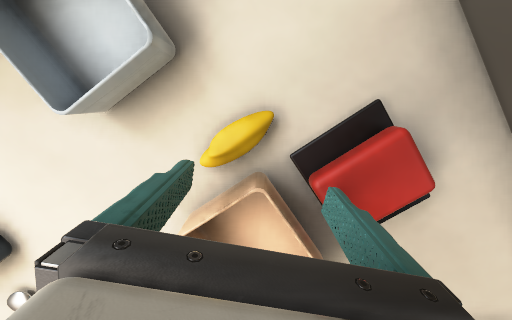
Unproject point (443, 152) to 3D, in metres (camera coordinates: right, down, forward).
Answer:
(0.189, -0.008, 0.224)

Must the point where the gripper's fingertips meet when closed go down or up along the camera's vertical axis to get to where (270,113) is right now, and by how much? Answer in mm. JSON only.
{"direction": "up", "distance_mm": 65}

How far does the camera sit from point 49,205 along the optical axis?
0.245m

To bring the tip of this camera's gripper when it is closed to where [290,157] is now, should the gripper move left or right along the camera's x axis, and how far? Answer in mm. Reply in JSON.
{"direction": "right", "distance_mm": 31}

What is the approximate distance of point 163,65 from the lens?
0.661 feet

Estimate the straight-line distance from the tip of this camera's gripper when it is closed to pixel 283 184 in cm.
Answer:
5.7

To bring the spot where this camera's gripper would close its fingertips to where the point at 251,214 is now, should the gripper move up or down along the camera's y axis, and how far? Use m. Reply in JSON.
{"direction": "down", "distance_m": 0.037}

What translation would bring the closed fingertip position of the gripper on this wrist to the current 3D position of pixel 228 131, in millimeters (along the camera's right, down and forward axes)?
(-28, -48, 18)

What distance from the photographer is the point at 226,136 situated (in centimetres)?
20.2

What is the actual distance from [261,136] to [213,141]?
1.76 inches

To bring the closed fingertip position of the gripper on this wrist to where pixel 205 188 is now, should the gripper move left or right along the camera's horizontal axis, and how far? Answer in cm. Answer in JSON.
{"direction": "left", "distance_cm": 5.7}

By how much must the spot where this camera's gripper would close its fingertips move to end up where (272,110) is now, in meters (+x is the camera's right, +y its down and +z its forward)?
(0.013, -0.071, 0.032)

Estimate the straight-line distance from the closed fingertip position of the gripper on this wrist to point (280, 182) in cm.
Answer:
5.5

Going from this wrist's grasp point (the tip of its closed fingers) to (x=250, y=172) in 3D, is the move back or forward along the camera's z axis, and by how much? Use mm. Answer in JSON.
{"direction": "forward", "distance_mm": 48}

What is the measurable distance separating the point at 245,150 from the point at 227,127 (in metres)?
0.027

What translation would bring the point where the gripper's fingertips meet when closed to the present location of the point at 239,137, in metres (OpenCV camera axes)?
(-0.018, -0.042, 0.013)

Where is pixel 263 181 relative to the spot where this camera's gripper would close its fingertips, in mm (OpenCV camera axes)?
(4, -3, 18)

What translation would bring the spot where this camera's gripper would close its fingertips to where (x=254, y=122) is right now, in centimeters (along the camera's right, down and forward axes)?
(-0.4, -5.6, 1.4)

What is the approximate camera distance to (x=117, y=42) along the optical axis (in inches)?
7.86

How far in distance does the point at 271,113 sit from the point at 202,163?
0.082m
